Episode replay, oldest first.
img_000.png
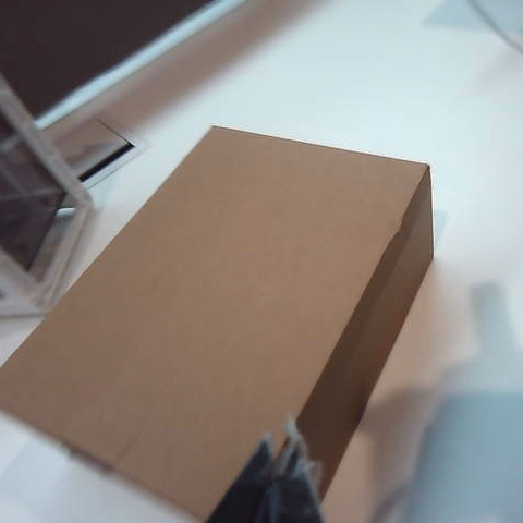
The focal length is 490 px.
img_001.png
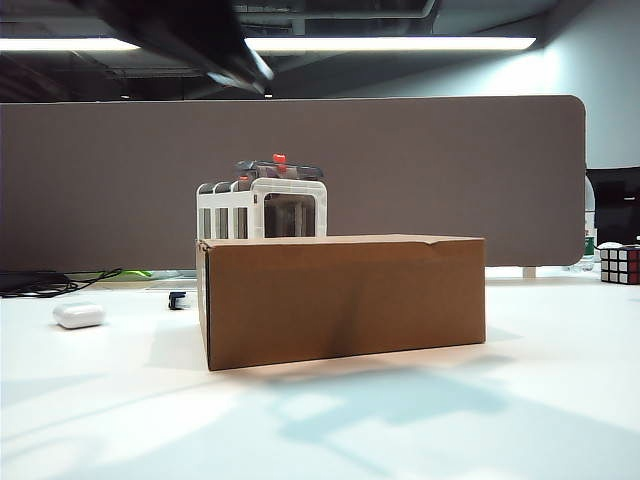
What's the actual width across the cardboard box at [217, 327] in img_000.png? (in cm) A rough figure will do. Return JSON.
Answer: {"result_cm": 19}
